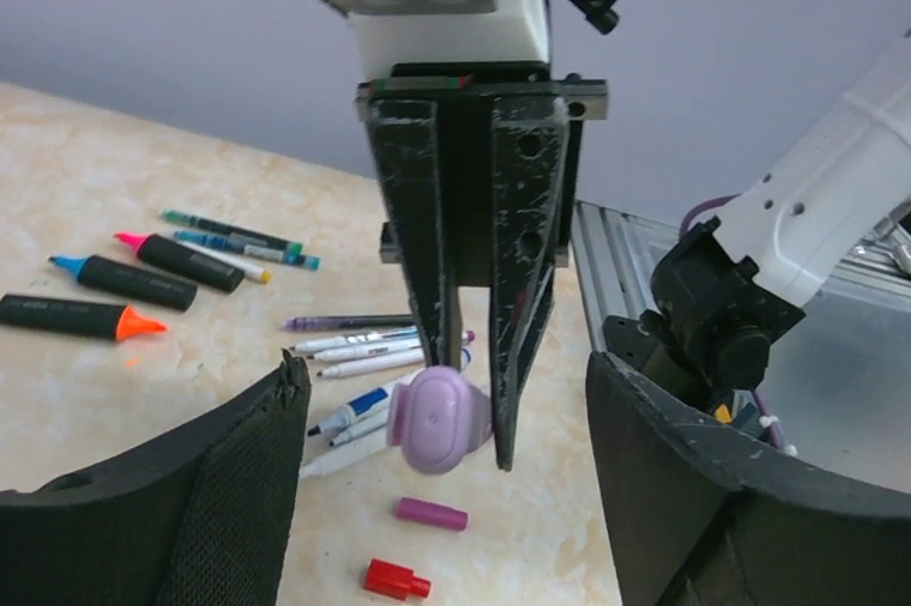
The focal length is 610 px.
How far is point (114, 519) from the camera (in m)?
0.063
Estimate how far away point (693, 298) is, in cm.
38.9
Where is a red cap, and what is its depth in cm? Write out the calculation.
Position in the image: (394, 581)
Endpoints: (366, 572), (430, 592)
Apparent span = √((430 − 366)² + (592 − 572)²) = 67 px
Actual span ≈ 3.5 cm
Distance = focal length × actual span ÷ apparent span = 610 × 3.5 ÷ 67 = 31.9 cm
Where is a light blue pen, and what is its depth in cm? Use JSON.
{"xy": [368, 402], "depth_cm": 39.6}
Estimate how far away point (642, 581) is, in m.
0.103
